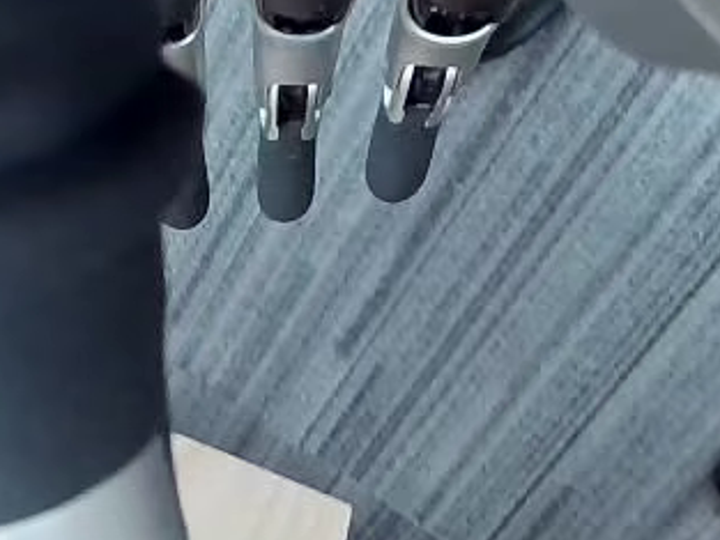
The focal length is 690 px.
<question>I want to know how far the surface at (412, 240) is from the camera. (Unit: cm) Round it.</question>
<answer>Its depth is about 58 cm.</answer>
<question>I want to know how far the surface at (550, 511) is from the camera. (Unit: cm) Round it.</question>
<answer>Its depth is about 60 cm.</answer>
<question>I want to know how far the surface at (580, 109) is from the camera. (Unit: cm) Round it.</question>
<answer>Its depth is about 57 cm.</answer>
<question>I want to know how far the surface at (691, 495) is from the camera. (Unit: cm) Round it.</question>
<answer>Its depth is about 59 cm.</answer>
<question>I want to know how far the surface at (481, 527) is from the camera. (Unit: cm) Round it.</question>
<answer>Its depth is about 60 cm.</answer>
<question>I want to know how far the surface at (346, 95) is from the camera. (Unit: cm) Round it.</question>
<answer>Its depth is about 58 cm.</answer>
